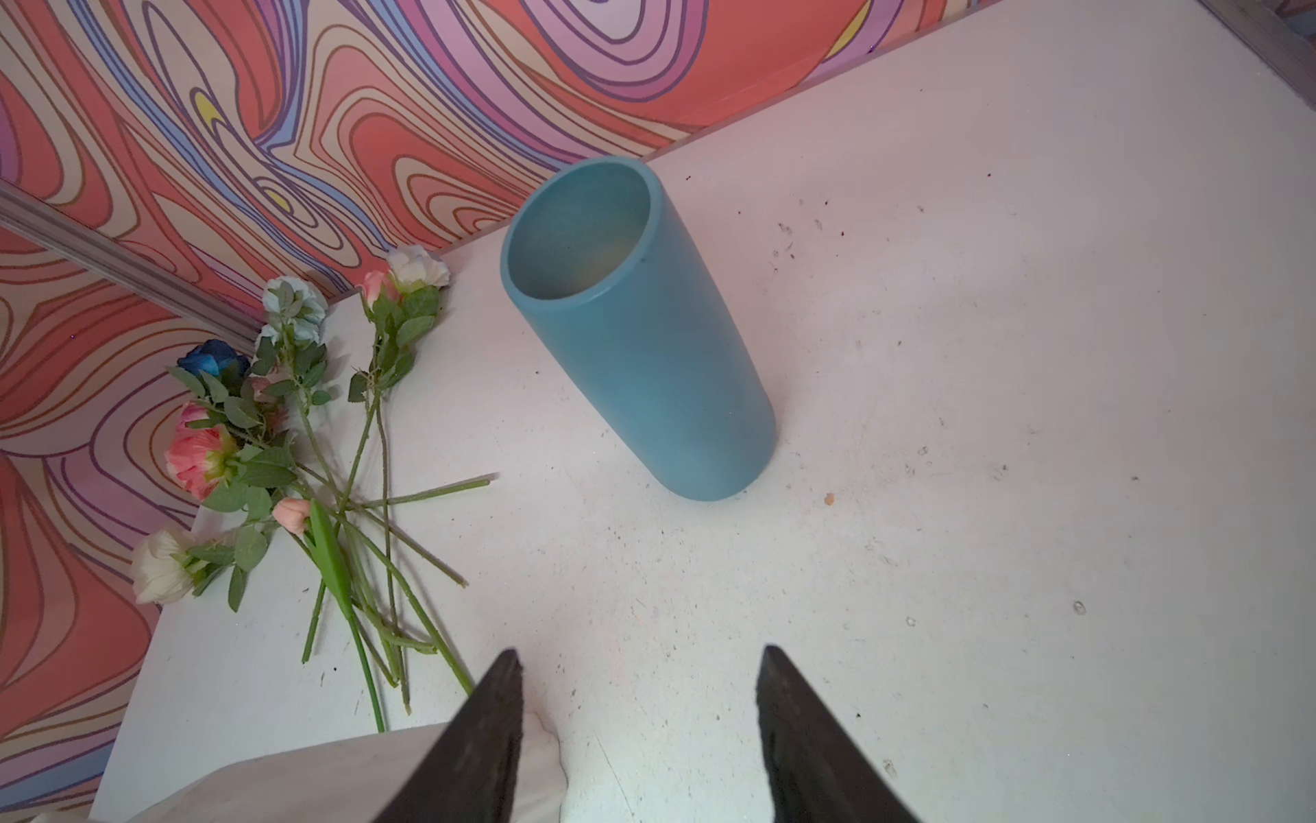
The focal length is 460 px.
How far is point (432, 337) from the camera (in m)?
0.562
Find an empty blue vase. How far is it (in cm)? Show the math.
Pixel: (641, 341)
Endpoints: (570, 378), (719, 293)
Size in the image = √((719 - 570)² + (378 - 293)²) = 172 px
True size ≈ 7.6 cm
Distance = focal length × true size / size in the image = 460 × 7.6 / 172 = 20.3 cm
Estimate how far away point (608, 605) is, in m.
0.345
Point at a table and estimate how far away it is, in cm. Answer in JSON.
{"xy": [998, 321], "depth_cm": 30.9}
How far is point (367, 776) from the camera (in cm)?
20.7
